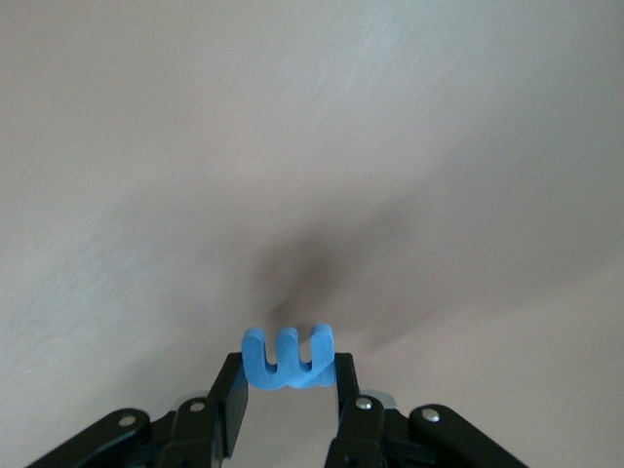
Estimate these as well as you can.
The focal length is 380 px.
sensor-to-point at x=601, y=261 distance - 17.1 centimetres.
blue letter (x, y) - x=289, y=359
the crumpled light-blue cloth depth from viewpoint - No crumpled light-blue cloth in this image.
